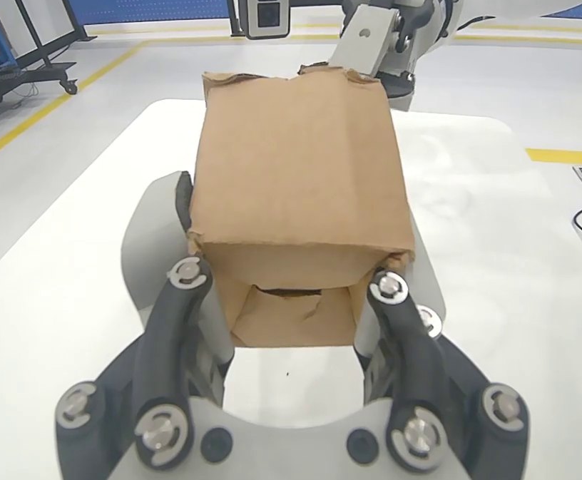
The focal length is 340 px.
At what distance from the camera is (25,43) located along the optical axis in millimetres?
2389

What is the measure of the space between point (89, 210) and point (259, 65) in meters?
2.169

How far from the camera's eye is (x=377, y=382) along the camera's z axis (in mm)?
85

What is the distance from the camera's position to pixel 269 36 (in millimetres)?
242

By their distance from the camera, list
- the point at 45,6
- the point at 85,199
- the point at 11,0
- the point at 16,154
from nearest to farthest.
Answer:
1. the point at 85,199
2. the point at 16,154
3. the point at 11,0
4. the point at 45,6

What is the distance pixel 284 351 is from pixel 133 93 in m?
2.260

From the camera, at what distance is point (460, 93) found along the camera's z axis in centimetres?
185.8

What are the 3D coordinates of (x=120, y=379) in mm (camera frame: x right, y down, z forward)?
(-39, 32, 80)

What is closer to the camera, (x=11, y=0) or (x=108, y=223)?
(x=108, y=223)

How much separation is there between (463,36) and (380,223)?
10.213ft

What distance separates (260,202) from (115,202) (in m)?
0.362

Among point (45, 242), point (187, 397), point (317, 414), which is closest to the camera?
point (187, 397)

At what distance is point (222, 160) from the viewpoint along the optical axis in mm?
109

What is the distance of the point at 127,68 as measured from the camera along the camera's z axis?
2361 millimetres

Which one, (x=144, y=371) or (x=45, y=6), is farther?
(x=45, y=6)

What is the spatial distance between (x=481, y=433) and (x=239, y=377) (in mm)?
221

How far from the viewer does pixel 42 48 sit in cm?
239.9

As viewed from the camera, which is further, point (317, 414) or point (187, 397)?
point (317, 414)

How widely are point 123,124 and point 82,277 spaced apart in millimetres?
1730

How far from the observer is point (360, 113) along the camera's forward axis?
0.115 meters

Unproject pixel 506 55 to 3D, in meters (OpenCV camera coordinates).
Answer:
(1.486, -1.261, 2.162)

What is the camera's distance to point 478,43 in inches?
91.92

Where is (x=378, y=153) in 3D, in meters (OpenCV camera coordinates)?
(0.029, -0.028, 0.110)
